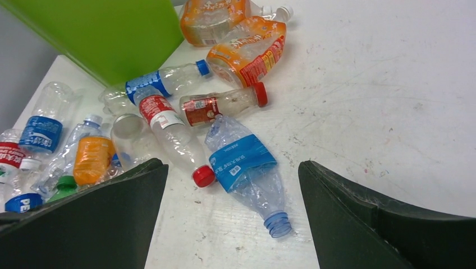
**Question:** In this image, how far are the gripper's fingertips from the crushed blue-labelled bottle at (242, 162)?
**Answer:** 8.2 inches

